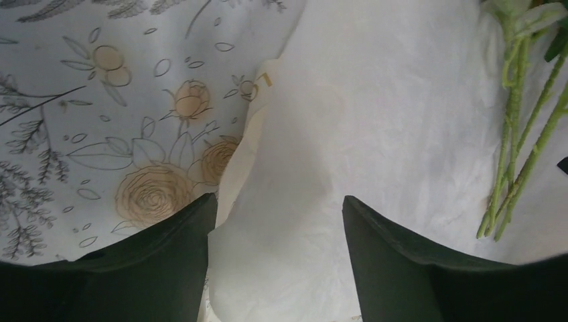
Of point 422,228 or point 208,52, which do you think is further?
point 422,228

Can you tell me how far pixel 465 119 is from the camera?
0.809 ft

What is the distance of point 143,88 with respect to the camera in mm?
131

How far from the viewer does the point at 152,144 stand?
5.61 inches

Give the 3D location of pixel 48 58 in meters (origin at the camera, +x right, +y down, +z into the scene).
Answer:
(-0.093, -0.041, 0.112)

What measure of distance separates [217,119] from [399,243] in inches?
4.23

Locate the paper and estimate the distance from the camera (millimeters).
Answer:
(375, 134), 207 millimeters

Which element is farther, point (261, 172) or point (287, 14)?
point (261, 172)

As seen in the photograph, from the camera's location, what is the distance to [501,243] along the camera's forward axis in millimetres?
411

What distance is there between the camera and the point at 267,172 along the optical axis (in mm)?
172

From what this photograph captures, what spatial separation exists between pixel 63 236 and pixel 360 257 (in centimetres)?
14.2

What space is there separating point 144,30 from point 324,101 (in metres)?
0.101

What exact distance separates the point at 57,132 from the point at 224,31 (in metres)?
0.086

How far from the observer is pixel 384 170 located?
22.7cm

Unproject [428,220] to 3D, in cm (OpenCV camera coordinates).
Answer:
(14.4, 5.7, 28.8)

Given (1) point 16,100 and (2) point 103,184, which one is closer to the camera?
(1) point 16,100

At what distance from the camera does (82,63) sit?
0.383ft

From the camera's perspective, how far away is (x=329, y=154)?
0.192 metres
